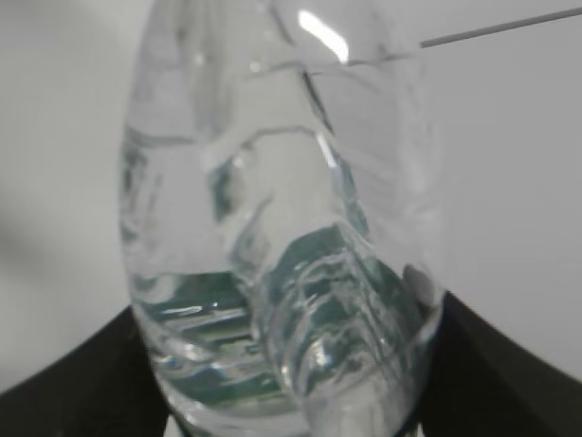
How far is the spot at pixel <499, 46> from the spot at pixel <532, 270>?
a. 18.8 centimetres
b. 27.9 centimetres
a.
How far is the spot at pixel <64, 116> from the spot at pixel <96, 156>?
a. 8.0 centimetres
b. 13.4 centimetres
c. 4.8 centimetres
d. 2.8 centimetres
d.
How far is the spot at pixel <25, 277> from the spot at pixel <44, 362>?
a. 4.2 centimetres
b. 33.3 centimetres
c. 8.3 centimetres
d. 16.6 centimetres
a.
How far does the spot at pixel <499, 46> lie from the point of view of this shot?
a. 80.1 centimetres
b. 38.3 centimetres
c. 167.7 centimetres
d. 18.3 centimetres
b.
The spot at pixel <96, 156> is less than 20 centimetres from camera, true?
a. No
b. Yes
a.
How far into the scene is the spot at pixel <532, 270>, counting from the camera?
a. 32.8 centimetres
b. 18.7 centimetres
a.
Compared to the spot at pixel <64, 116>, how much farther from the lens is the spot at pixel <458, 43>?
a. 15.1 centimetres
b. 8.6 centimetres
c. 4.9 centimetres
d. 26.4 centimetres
a.
